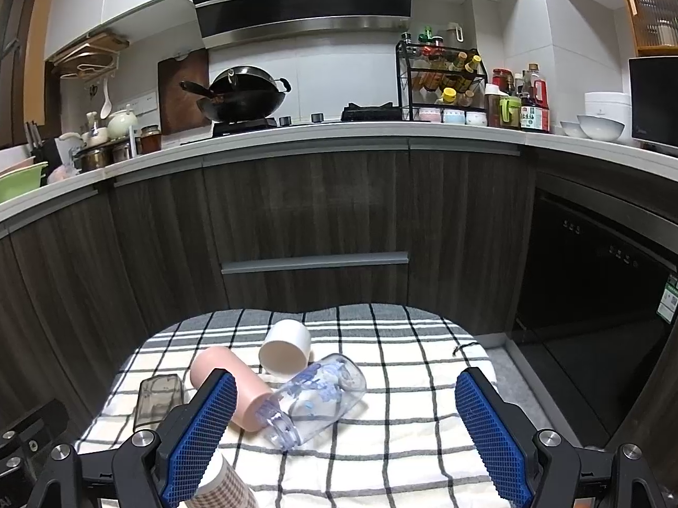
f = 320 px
[request] In this photo, would you say the brown houndstooth paper cup @ (223, 506) is down or up from the pink cup @ (252, 390)?
[reply] down
[request] Image-space vertical direction needed to move the white cup @ (284, 352) onto the brown houndstooth paper cup @ (223, 506): up or down?
[reply] down
[request] For the brown houndstooth paper cup @ (223, 506) to reach the pink cup @ (252, 390), which depth direction relative to the camera is needed: farther or closer?
[reply] farther
[request] Suppose the brown houndstooth paper cup @ (223, 506) doesn't move. Would the white cup @ (284, 352) have to travel farther from the camera or closer to the camera to reach it?
[reply] closer
[request] Is the white cup @ (284, 352) less than 0.03 meters in width? (Y/N)
[reply] N
